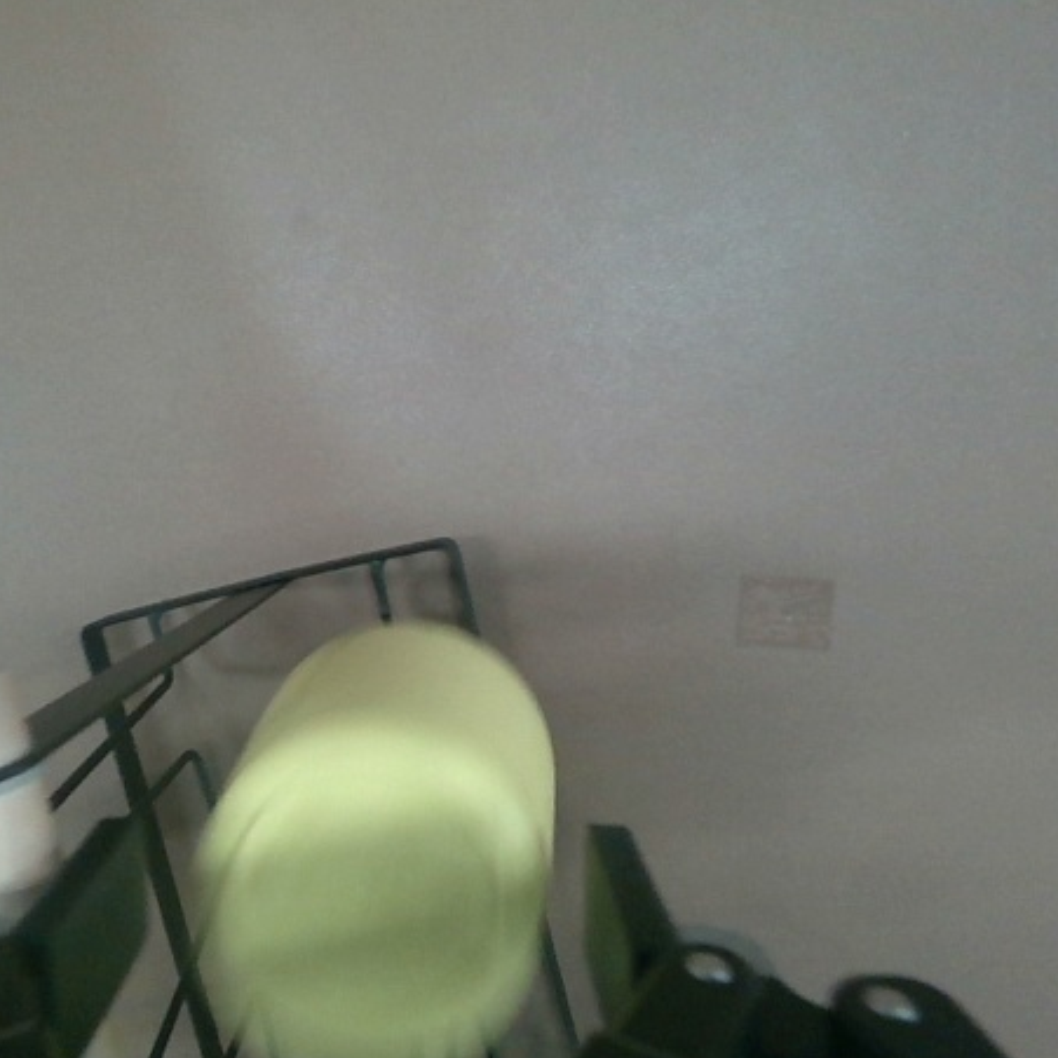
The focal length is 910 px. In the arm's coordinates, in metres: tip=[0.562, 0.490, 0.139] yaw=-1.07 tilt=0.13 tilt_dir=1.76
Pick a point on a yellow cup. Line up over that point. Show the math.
Yellow cup: at (381, 833)
Going straight down, the gripper lands at: (370, 857)
Gap right in the image ≈ 0.004 m
Gap up in the image ≈ 0.009 m
Image right, in the arm's axes = (cos(yaw), sin(yaw)) = (cos(-1.07), sin(-1.07)) = (0.480, -0.877)
Image up, in the arm's axes = (-sin(yaw), cos(yaw)) = (0.877, 0.480)
Move = gap right × image right + gap up × image up = 0.004 × (0.480, -0.877) + 0.009 × (0.877, 0.480) = (0.010, 0.001) m
New position = tip + move = (0.562, 0.490) + (0.010, 0.001) = (0.572, 0.491) m
Length of the move = √(0.010² + 0.001²) = 0.010 m
Already lined up (within 0.02 m)? 0.010 < 0.02, so yes
